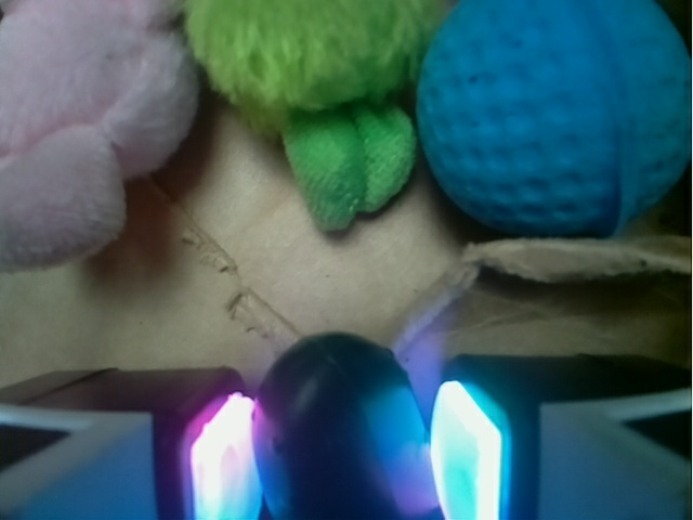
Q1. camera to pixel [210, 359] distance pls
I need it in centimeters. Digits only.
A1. 7.1

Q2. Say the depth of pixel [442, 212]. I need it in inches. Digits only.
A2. 2.8

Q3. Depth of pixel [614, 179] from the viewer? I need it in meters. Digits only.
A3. 0.039

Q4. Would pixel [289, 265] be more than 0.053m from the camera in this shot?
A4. yes

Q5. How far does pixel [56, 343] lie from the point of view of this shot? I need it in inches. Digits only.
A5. 2.9

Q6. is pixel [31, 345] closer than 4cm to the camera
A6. no

